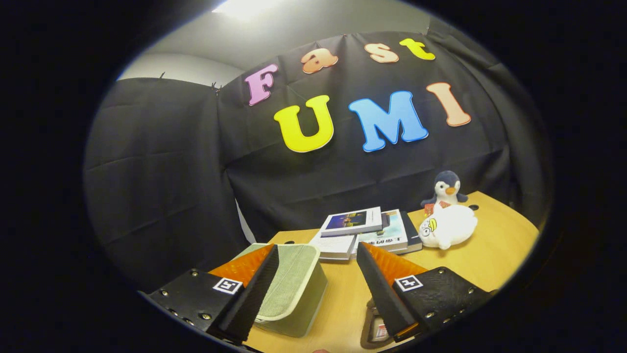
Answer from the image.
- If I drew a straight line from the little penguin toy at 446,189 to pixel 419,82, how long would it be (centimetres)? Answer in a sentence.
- They're about 61.1 cm apart.
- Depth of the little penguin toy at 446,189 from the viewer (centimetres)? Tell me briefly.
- Maybe 38.4 cm.
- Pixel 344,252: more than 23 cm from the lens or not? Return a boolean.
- True
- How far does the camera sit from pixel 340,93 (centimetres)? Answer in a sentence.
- The camera is 63.5 cm from pixel 340,93.
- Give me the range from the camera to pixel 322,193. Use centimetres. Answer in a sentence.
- It's about 76.7 cm away.
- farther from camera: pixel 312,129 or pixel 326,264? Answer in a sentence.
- Pixel 312,129 is the farther one.
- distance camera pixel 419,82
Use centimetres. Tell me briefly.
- About 51.2 cm.
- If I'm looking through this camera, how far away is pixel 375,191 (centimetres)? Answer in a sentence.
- I'd estimate 70.5 cm.
